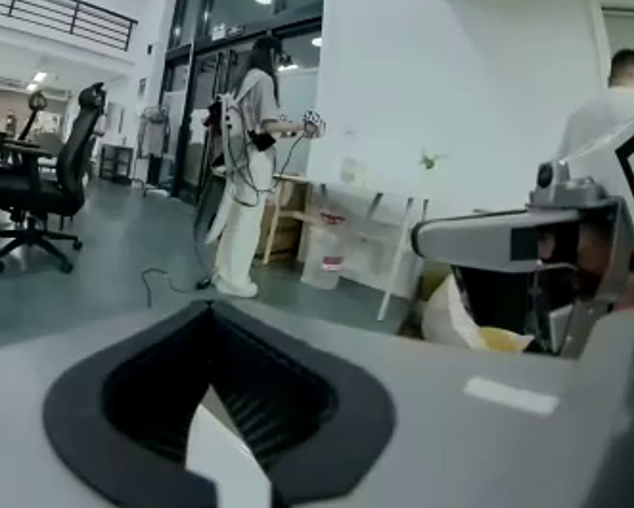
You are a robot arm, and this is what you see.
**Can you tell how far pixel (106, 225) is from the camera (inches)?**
85.8

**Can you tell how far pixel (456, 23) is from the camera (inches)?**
75.1

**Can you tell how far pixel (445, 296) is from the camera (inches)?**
69.5

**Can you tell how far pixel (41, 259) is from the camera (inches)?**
48.9

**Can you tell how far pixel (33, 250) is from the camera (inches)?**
50.9

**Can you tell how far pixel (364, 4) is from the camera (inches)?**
84.0

